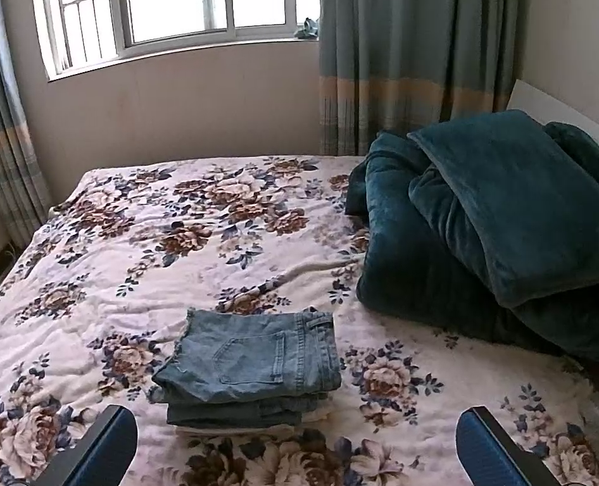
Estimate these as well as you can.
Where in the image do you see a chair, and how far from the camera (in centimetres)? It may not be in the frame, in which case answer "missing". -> missing
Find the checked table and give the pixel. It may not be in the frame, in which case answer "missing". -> missing
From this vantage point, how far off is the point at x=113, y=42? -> About 180.5 cm
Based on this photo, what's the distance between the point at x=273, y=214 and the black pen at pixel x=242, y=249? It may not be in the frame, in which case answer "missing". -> missing
